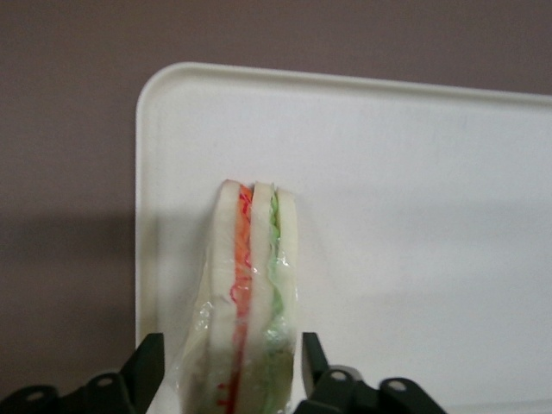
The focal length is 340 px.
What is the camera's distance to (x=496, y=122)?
10.54 inches

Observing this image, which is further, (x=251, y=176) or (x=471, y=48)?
(x=471, y=48)

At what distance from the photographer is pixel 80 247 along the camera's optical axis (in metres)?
0.221

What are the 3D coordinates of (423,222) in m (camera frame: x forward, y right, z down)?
(0.260, 0.113, 0.008)

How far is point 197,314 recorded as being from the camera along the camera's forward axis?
6.65 inches

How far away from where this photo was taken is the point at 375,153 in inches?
9.86

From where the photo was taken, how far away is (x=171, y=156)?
226 mm

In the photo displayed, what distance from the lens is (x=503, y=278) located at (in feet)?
0.903

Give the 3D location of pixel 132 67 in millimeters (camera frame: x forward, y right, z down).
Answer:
(220, -97, -95)

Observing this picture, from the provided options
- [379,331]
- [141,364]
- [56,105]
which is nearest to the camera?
[141,364]

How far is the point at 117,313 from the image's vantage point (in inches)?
8.96

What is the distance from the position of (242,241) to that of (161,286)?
3.35 inches

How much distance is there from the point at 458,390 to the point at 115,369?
10.50 inches

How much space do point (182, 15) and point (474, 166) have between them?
24.5cm

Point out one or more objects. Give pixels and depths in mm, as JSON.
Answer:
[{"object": "sandwich", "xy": [249, 293], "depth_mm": 169}, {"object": "tray", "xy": [414, 216], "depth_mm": 258}]

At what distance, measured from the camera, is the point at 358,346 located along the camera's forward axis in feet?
0.839

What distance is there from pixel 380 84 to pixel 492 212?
13.9 centimetres

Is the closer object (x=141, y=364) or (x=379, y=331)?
(x=141, y=364)
